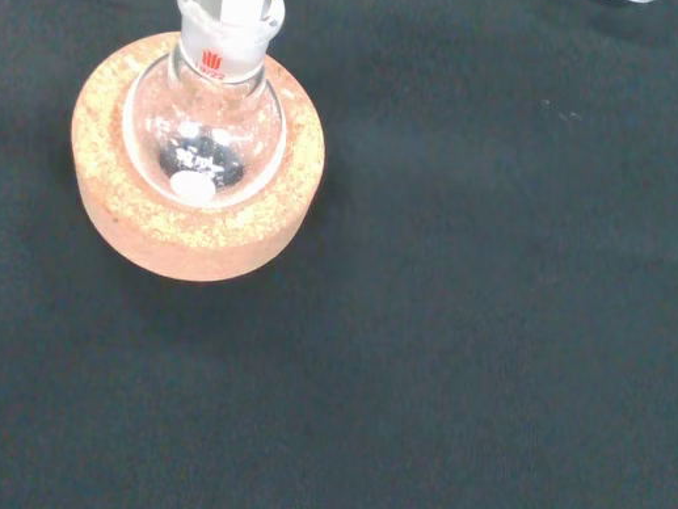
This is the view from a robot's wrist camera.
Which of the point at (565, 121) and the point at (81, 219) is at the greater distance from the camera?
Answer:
the point at (565, 121)
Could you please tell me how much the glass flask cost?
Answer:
Sorry, the photo can't show that.
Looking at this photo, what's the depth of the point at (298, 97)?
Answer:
around 27.2 cm
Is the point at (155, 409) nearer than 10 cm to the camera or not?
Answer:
no
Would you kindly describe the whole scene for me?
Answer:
A clear, round-bottomed glass flask with red and white markings rests in a tan, cork-like ring near the upper left. The surface beneath is dark and mostly bare. A small part of something shiny is just visible at the top right edge.
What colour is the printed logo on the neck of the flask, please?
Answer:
The logo on the neck is red.
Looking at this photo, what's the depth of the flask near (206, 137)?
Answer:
around 24.0 cm
